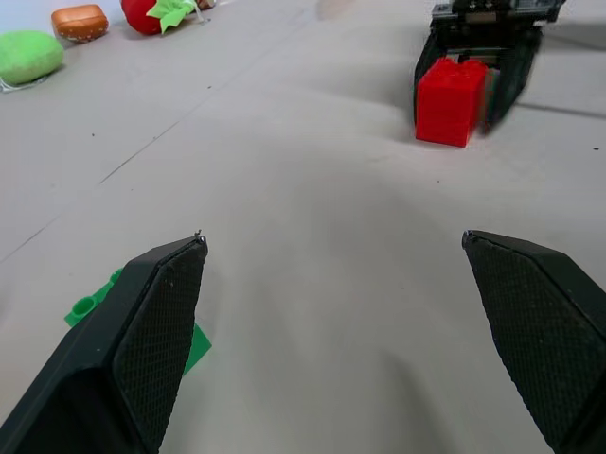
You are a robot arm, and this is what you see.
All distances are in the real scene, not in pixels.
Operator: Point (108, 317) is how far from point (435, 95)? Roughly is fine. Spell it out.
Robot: Two hundred ten millimetres.
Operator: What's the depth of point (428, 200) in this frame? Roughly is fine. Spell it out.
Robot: Two hundred two millimetres.
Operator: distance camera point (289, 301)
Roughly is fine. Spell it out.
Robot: One hundred seventy millimetres.
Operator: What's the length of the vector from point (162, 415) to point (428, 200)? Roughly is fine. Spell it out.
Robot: One hundred seventy millimetres.
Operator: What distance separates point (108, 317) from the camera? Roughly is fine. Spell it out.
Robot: Sixty-three millimetres.
